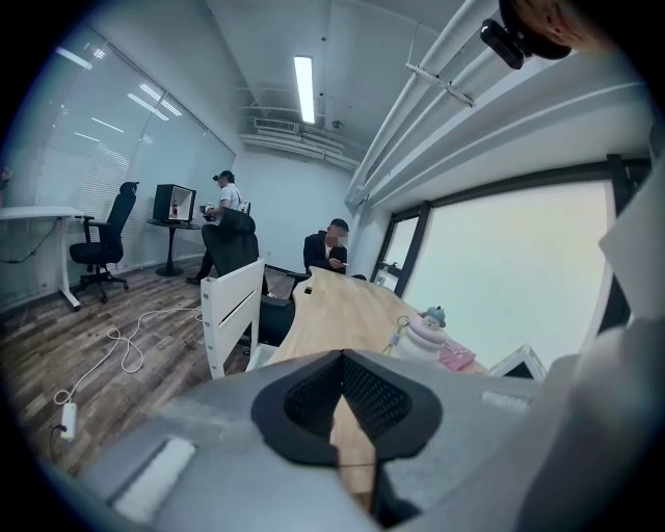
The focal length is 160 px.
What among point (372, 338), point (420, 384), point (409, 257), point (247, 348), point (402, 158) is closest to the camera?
point (420, 384)

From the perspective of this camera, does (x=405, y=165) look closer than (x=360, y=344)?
No

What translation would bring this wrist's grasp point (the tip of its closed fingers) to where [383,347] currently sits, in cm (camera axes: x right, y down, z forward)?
(13.9, 18.3, 32.5)

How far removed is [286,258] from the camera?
134.26 inches

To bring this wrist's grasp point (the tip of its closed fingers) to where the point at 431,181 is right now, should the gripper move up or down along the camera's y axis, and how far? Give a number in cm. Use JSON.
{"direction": "up", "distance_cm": 81.6}

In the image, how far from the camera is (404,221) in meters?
2.079

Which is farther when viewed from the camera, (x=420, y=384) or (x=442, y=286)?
(x=442, y=286)

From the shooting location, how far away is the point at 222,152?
2315 millimetres

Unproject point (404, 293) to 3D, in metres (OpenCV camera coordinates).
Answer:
(0.777, 0.267, 1.662)

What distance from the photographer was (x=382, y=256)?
2.469 metres

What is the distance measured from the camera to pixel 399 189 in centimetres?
173.9

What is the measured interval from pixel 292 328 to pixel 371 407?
37.2 cm

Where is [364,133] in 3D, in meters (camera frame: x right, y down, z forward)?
(0.527, -2.514, 2.316)

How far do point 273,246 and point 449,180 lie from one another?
3.282 m

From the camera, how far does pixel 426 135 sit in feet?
2.759

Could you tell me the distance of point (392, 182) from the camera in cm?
181.6

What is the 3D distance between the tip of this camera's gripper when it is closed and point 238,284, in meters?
0.406

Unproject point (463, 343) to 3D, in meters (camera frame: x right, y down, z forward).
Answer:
(0.889, 0.511, 0.844)

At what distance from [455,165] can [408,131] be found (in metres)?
0.446

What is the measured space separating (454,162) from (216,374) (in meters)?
1.624

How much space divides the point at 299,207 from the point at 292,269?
1402 mm

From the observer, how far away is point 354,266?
2.848 metres

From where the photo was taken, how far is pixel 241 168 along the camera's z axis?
2915mm

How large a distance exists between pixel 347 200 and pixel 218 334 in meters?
3.320

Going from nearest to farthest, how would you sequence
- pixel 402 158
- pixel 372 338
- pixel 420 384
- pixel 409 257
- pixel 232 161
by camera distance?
1. pixel 420 384
2. pixel 372 338
3. pixel 402 158
4. pixel 409 257
5. pixel 232 161

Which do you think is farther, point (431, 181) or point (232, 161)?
point (232, 161)

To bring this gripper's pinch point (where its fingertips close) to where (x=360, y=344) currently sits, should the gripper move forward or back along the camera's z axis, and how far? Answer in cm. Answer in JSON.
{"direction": "forward", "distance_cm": 31.3}
